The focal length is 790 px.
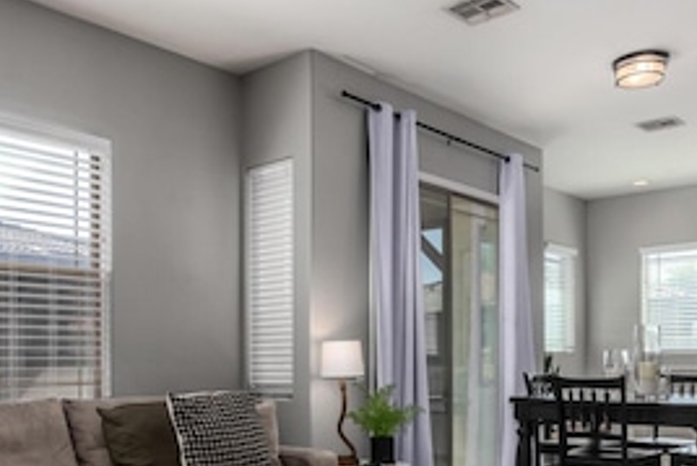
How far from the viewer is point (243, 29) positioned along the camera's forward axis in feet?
13.7

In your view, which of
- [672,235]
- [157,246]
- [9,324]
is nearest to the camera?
[9,324]

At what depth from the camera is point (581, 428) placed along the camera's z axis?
4.75 meters

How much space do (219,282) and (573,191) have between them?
446 cm

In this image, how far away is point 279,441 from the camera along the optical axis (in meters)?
4.21

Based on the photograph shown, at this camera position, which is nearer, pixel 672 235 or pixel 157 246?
pixel 157 246

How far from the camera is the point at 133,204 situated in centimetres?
411

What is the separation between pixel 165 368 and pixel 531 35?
254cm

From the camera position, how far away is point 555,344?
297 inches

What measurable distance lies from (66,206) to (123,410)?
1.04 meters

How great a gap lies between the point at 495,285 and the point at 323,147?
6.88ft

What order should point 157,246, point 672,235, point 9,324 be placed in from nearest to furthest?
point 9,324 < point 157,246 < point 672,235

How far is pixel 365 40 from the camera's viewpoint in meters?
4.35

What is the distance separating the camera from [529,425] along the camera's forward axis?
4.69m

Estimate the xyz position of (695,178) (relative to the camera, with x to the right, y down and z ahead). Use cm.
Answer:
(304, -43, 736)

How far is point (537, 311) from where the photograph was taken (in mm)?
6289

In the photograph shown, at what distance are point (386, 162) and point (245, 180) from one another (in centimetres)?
82

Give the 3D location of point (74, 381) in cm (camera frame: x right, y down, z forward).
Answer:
(-134, 73, 374)

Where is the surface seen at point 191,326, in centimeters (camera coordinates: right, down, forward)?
(-87, 52, 428)

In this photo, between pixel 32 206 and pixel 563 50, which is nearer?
pixel 32 206

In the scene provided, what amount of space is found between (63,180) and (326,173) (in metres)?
1.39

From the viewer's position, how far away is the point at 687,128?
5858 mm

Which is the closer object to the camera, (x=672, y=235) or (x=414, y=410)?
(x=414, y=410)
